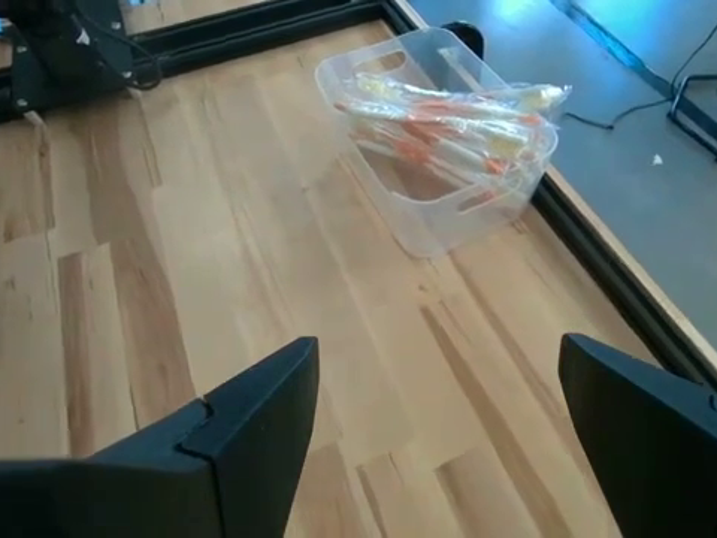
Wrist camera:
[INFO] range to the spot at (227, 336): 38.7 cm.
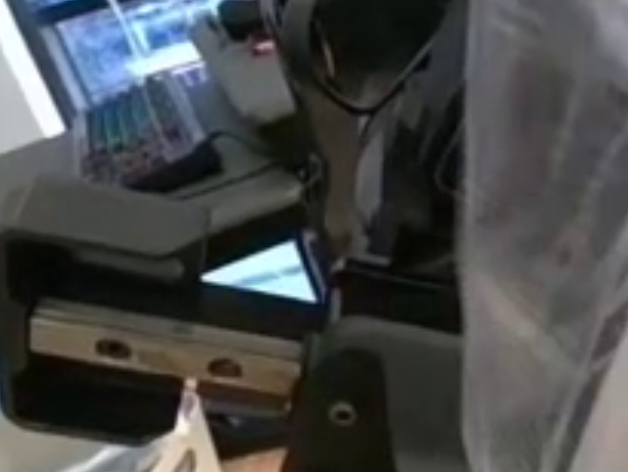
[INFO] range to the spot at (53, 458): 64.8 cm.
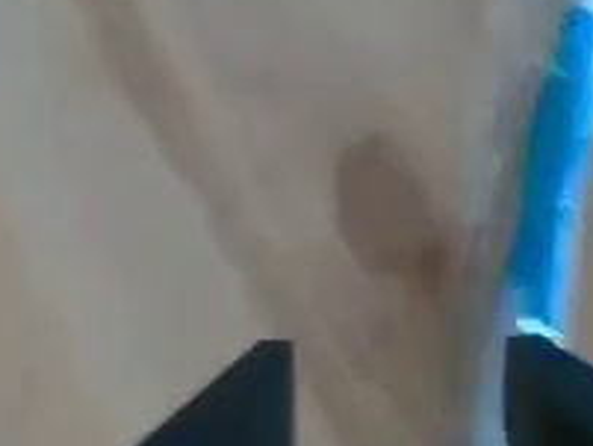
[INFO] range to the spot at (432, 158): 18.2 cm.
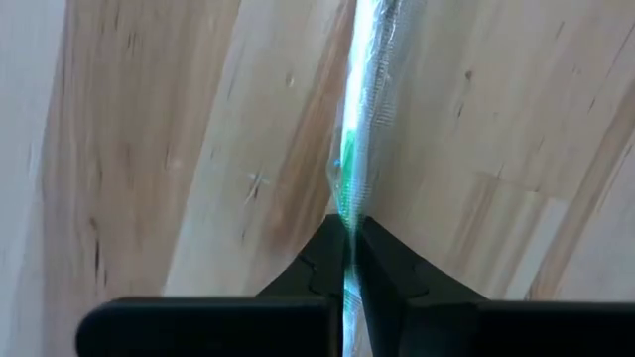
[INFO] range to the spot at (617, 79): 11.1 cm.
